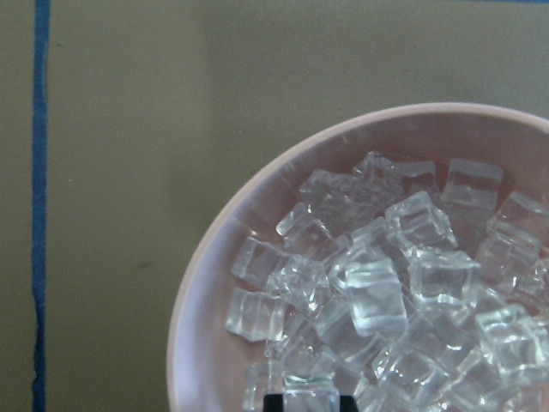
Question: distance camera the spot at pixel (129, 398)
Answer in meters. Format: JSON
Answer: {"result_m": 0.260}

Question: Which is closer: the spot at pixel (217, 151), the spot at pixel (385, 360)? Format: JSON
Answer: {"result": "spot at pixel (385, 360)"}

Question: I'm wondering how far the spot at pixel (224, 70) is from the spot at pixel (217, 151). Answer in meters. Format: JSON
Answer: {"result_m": 0.048}

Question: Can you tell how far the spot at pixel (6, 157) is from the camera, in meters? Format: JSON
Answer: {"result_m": 0.253}

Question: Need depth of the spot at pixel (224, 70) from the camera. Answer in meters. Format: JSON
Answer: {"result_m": 0.239}

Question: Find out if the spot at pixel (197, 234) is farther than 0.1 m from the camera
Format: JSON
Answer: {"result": true}

